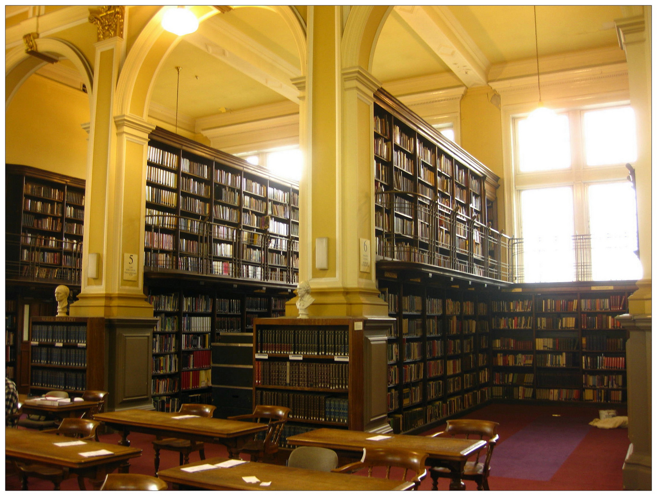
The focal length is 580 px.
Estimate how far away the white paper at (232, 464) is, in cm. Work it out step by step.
Opposite edges: (215, 465), (249, 462)
True span ≈ 19.4 cm
Apparent span = √((249 - 215)² + (465 - 462)²) = 34 px
Depth = focal length × true span / apparent span = 580 × 19.4 / 34 = 330.9 cm
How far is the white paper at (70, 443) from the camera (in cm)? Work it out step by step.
Opposite edges: (54, 445), (86, 442)
True span ≈ 20.7 cm
Apparent span = √((86 - 54)² + (445 - 442)²) = 32 px
Depth = focal length × true span / apparent span = 580 × 20.7 / 32 = 375.2 cm
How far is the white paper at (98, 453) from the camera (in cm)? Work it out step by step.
Opposite edges: (79, 455), (111, 451)
True span ≈ 18.8 cm
Apparent span = √((111 - 79)² + (455 - 451)²) = 32 px
Depth = focal length × true span / apparent span = 580 × 18.8 / 32 = 340.8 cm
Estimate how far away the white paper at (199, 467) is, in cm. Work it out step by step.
Opposite edges: (183, 471), (215, 465)
True span ≈ 17.9 cm
Apparent span = √((215 - 183)² + (471 - 465)²) = 33 px
Depth = focal length × true span / apparent span = 580 × 17.9 / 33 = 314.6 cm
